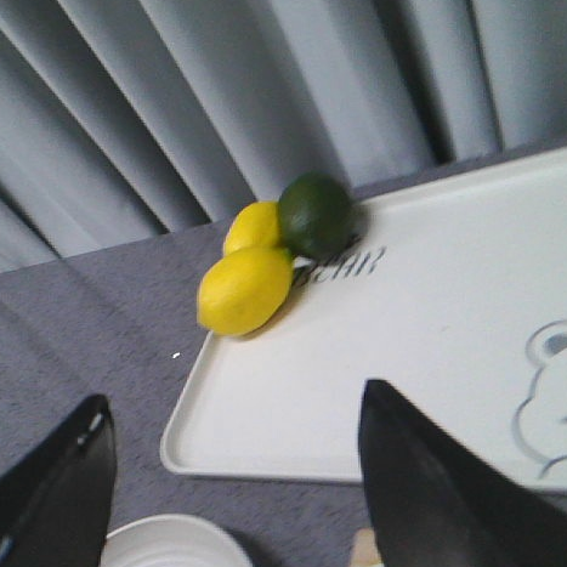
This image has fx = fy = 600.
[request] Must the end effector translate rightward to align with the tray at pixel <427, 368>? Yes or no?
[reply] yes
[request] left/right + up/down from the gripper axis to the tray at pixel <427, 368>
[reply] 0.122 m right / 0.124 m down
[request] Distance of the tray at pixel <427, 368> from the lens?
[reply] ~0.384 m
